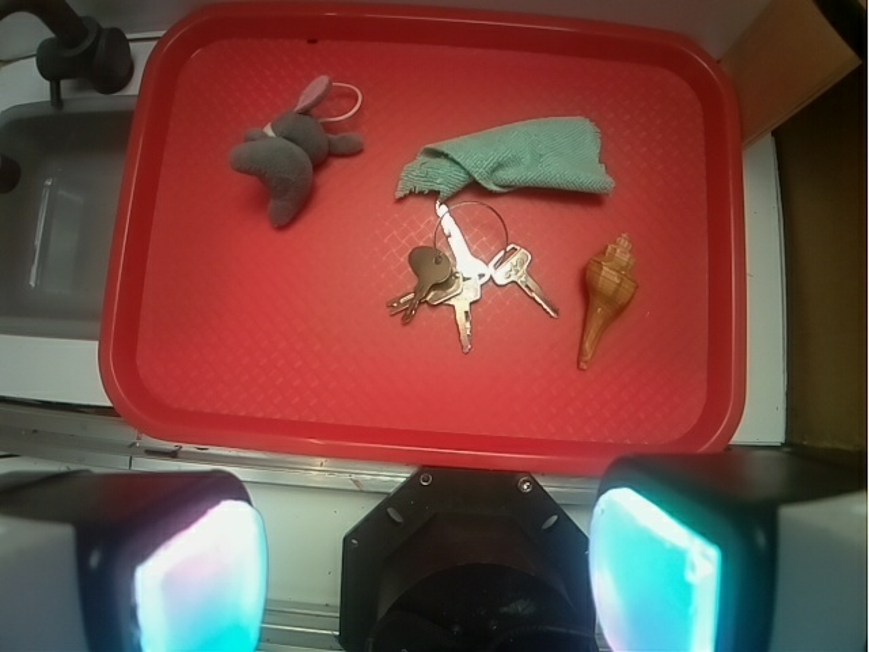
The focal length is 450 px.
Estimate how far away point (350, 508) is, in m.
0.288
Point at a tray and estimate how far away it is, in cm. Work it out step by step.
Pixel: (273, 394)
Opposite edges: (119, 215), (742, 257)
Span in pixels = sqrt((742 - 119)^2 + (257 - 215)^2) = 624 px
Real span: about 41.8 cm
Depth = focal length * real span / span in pixels = 450 * 41.8 / 624 = 30.1 cm
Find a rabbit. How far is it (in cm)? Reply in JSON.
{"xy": [283, 152], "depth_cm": 26.6}
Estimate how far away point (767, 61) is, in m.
0.265
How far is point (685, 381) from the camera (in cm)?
29.0
